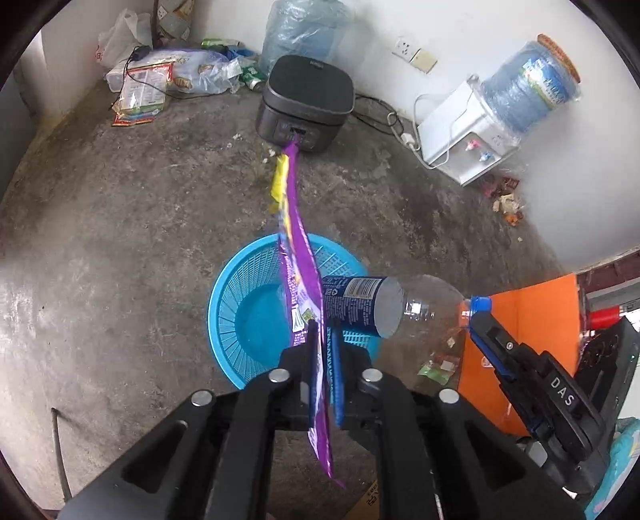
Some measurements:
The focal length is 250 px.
Not the pixel distance, the real one: how far is point x=215, y=233 from point x=271, y=132?
[a] 53 cm [b] 91 cm [c] 31 cm

[c]

what is distance of point x=271, y=132 to the camera
[a] 13 cm [b] 35 cm [c] 58 cm [d] 21 cm

[c]

point x=381, y=377 or point x=327, y=90 nearer to camera
[a] point x=327, y=90 [b] point x=381, y=377

[b]

Which one is more in the foreground, point x=353, y=196 or point x=215, y=233?
[a] point x=215, y=233 [b] point x=353, y=196

[a]

Is point x=411, y=162 further back in the scene than point x=258, y=469?
[a] No [b] Yes

[b]

Next, the distance between point x=381, y=377 and point x=327, y=90.
[a] 66 cm [b] 139 cm

[a]

Please give distance of point x=258, y=469 from point x=411, y=162.
[a] 160 cm [b] 251 cm [c] 65 cm [d] 101 cm

[d]

